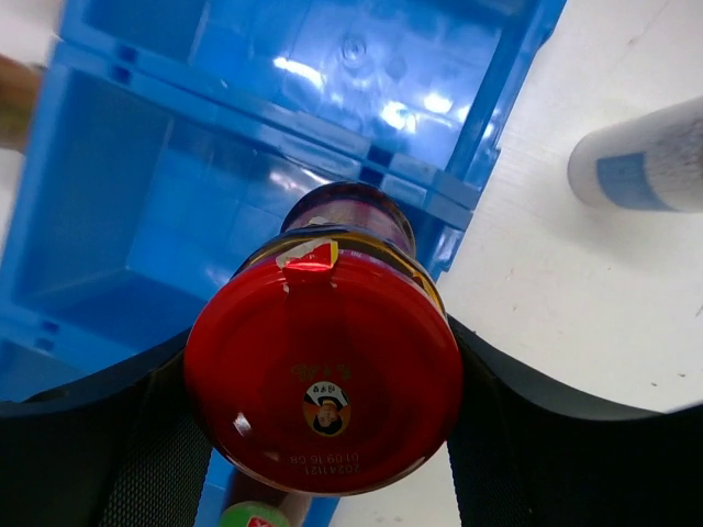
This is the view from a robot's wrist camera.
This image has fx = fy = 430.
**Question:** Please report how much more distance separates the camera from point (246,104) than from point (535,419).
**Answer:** 14.6 centimetres.

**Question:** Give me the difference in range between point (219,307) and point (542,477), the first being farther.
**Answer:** 3.3 centimetres.

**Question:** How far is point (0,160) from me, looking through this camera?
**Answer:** 33.5 centimetres.

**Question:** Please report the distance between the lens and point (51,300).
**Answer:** 25.6 centimetres.

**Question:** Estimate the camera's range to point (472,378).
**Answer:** 10.1 centimetres.

